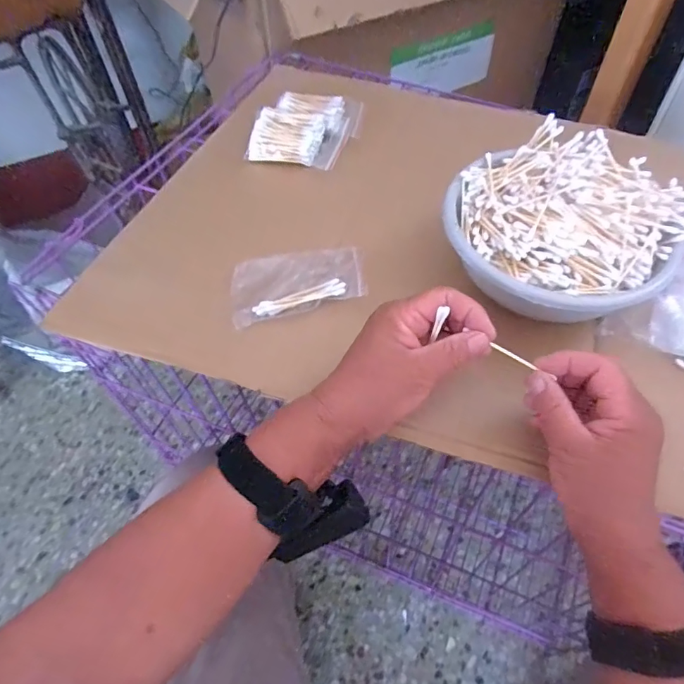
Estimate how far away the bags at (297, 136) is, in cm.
54.5
